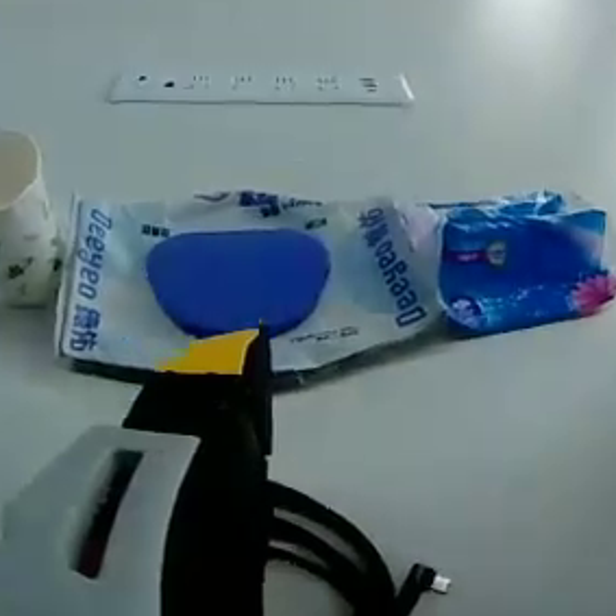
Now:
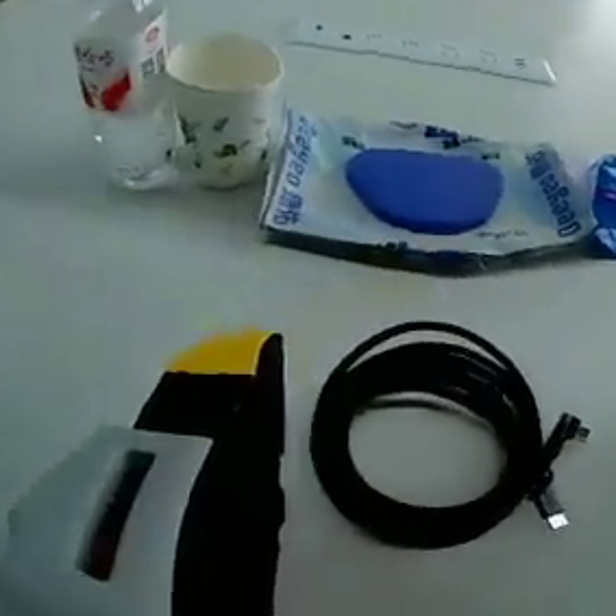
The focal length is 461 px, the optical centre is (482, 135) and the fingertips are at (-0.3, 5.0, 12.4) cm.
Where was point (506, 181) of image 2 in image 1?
[332, 258]
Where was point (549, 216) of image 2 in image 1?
[387, 299]
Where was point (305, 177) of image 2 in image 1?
[101, 285]
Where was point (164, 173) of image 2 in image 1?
out of view
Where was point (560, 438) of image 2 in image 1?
[415, 590]
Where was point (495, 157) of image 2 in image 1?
[321, 224]
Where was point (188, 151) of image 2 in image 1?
out of view
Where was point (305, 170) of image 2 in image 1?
[101, 277]
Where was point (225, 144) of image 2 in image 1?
[9, 266]
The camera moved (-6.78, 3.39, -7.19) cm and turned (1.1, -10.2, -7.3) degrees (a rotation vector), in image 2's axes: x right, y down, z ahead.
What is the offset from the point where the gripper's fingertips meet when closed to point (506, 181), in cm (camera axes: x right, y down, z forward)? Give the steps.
Same point in image 1: (332, 258)
Lens distortion: too large to triangulate
Estimated depth ≈ 34.3 cm
Right of the camera = (x − centre x) × depth / focal length = (506 − 482) × 34.3 / 461 = 1.8 cm
Down from the camera = (y − centre y) × depth / focal length = (181 − 135) × 34.3 / 461 = 3.4 cm
Offset = (right, down, depth) − fingertips = (1.8, 3.4, 34.3) − (-0.3, 5.0, 12.4) = (2.1, -1.6, 21.9) cm
Between the fingers? no
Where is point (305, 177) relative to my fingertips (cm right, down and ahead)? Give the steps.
Same point in image 1: (101, 285)
Lens distortion: too large to triangulate
Estimated depth ≈ 28.1 cm
Right of the camera ≈ -11.4 cm
Down from the camera ≈ 2.7 cm
Offset = (right, down, depth) − fingertips = (-11.4, 2.7, 28.1) − (-0.3, 5.0, 12.4) = (-11.1, -2.3, 15.7) cm
Between the fingers? no
